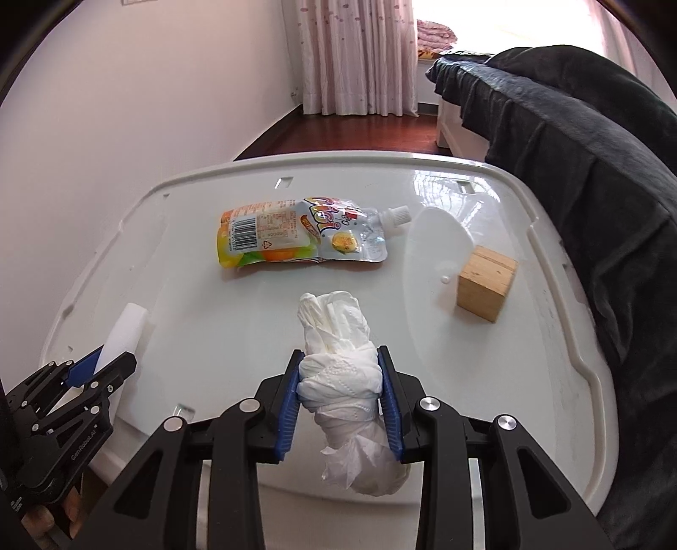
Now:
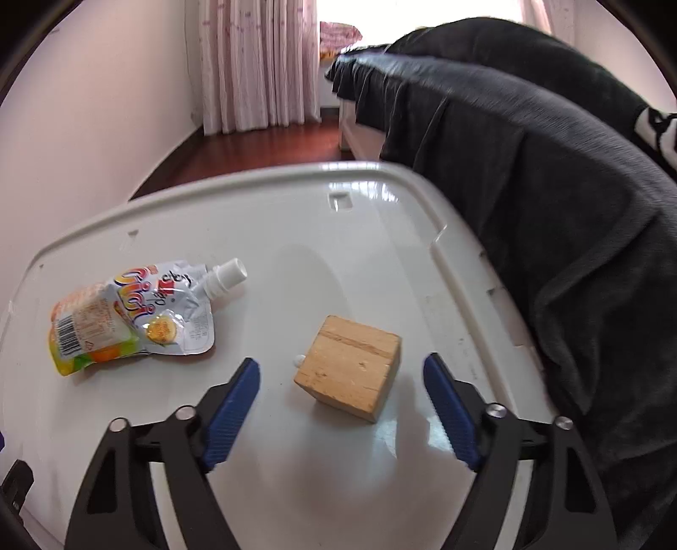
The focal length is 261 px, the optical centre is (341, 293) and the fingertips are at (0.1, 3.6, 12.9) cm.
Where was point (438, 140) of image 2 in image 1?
[534, 154]
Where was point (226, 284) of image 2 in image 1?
[398, 221]
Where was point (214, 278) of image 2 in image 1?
[389, 215]
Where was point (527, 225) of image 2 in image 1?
[591, 226]
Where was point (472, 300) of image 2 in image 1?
[552, 268]
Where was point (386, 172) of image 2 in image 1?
[496, 172]
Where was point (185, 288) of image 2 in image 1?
[364, 218]
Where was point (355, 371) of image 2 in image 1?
[495, 274]
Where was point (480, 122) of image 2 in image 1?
[566, 145]
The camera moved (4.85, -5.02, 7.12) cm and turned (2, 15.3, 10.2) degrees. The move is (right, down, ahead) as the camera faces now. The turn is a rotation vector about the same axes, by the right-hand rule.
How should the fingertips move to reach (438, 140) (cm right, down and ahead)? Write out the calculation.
Match in image 1: (534, 154)
Lens distortion: too large to triangulate
Estimated depth ≈ 23.7 cm
Right of the camera ≈ 10.7 cm
Down from the camera ≈ -16.9 cm
From the fingertips = (right, down, depth) - fingertips = (10.7, -16.9, 23.7) - (0.1, 3.6, 12.9) = (10.6, -20.5, 10.8) cm
Would the fingertips close on that exact spot? no
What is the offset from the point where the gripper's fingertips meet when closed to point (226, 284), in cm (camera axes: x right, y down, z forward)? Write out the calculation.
Match in image 1: (398, 221)
Lens distortion: too large to triangulate
Estimated depth ≈ 15.1 cm
Right of the camera ≈ -7.2 cm
Down from the camera ≈ -0.5 cm
From the fingertips = (right, down, depth) - fingertips = (-7.2, -0.5, 15.1) - (0.1, 3.6, 12.9) = (-7.3, -4.1, 2.2) cm
Would the fingertips close on that exact spot? no
